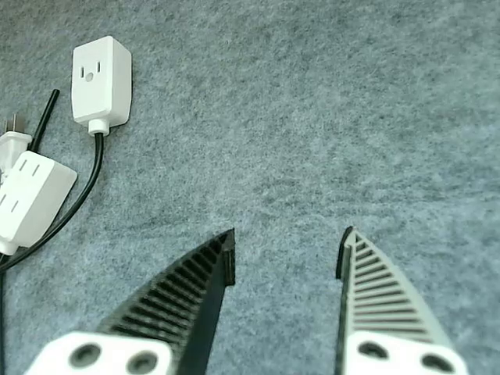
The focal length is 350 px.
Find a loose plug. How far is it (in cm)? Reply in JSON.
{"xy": [12, 144], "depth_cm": 21.5}
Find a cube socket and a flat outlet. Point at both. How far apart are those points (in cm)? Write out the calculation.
Cube socket: pixel (100, 82), depth: about 19.7 cm
Flat outlet: pixel (31, 196), depth: about 18.7 cm
Gap in the image plane: about 7.0 cm
Depth gap = 19.7 - 18.7 = 1.0 cm
Distance = sqrt(gap in the image plane^2 + depth gap^2) = sqrt(7.0^2 + 1.0^2) = 7.1 cm
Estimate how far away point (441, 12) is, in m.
0.167
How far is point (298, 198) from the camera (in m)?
0.157
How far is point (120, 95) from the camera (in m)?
0.199
